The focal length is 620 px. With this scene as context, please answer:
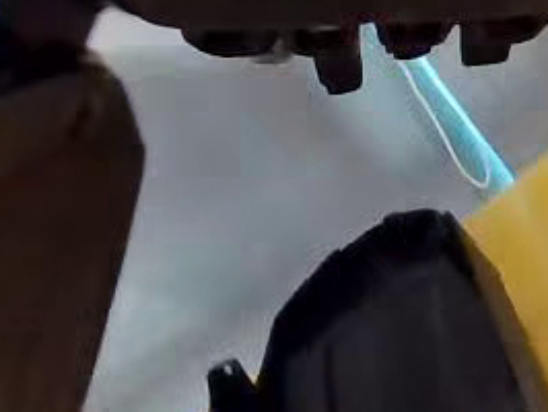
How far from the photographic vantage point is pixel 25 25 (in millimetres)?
57

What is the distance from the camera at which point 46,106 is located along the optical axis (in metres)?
0.06

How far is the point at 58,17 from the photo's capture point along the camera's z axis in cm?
6.0

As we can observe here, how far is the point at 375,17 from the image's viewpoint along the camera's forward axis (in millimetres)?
71

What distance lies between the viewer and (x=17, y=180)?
5.7 centimetres

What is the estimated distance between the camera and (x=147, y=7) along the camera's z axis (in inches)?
2.66

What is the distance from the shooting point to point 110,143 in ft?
0.22

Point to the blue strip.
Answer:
(441, 118)
